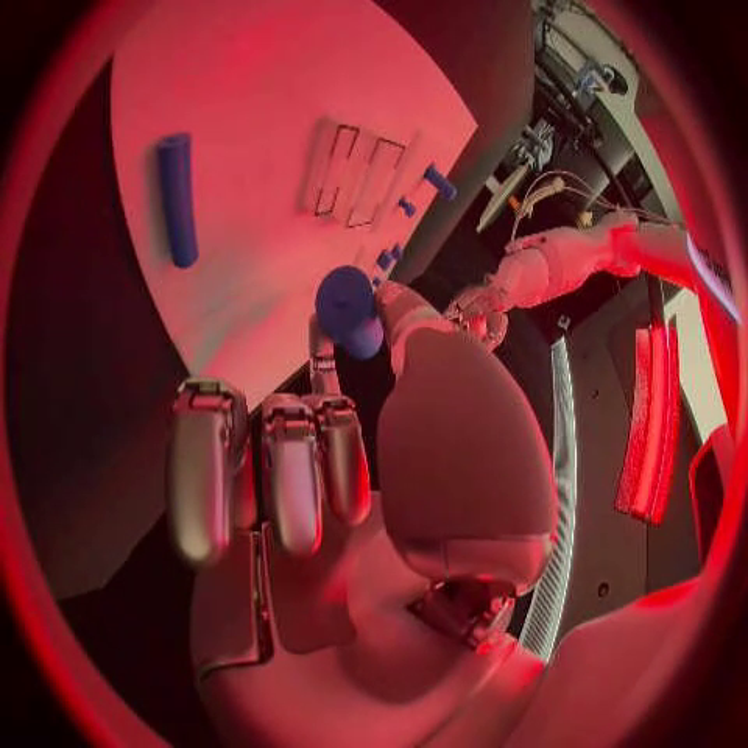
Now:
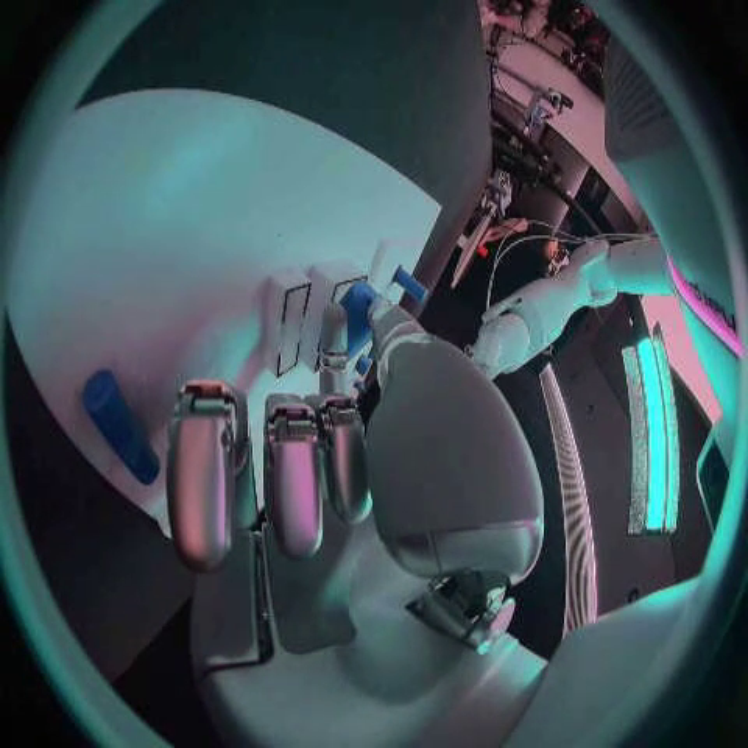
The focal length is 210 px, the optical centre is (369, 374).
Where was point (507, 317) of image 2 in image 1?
[530, 251]
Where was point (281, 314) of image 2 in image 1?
[330, 147]
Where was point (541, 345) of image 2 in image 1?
[559, 291]
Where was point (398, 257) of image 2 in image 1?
[433, 152]
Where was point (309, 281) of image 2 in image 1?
[358, 126]
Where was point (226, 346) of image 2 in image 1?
[276, 166]
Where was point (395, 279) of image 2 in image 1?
[427, 175]
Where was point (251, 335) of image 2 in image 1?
[298, 166]
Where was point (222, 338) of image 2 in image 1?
[274, 156]
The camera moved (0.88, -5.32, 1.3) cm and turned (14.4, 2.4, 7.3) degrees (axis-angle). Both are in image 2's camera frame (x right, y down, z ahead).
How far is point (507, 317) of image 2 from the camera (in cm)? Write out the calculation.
Match in image 1: (530, 251)
Lens distortion: too large to triangulate
Depth ≈ 33.6 cm
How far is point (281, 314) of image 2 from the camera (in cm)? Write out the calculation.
Match in image 1: (330, 147)
Lens distortion: too large to triangulate
Depth ≈ 11.0 cm
